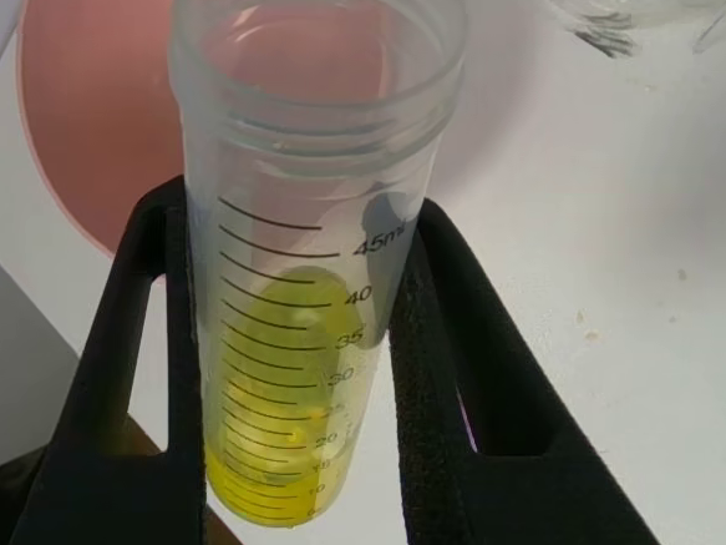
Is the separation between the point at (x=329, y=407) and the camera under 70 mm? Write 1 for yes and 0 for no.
0
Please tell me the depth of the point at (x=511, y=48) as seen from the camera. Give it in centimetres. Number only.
29.5
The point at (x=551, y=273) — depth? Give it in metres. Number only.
0.301
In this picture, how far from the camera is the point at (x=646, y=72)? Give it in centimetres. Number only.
28.1
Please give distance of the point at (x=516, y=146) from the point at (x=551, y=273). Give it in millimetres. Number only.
47
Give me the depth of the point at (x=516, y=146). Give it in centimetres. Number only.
30.0
